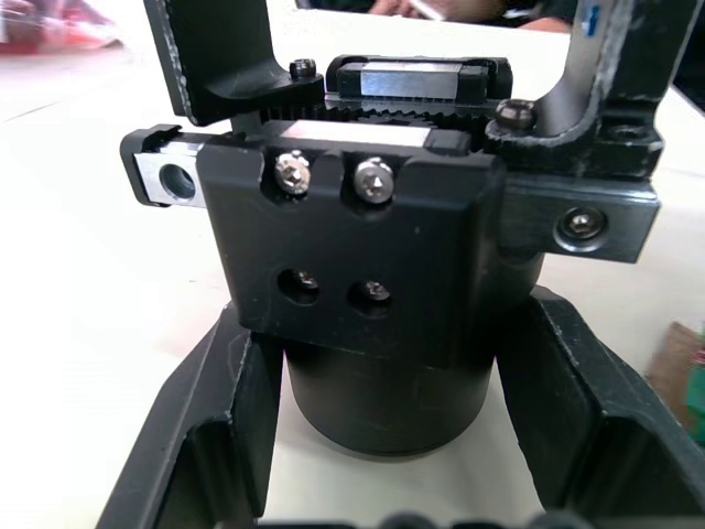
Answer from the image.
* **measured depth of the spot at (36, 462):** 0.093 m
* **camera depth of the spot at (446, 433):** 0.091 m
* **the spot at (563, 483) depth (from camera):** 0.062 m
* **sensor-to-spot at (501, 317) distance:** 0.072 m
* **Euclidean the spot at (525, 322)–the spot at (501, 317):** 0.005 m
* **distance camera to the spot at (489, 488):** 0.089 m
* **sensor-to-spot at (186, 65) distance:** 0.065 m
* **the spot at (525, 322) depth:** 0.073 m
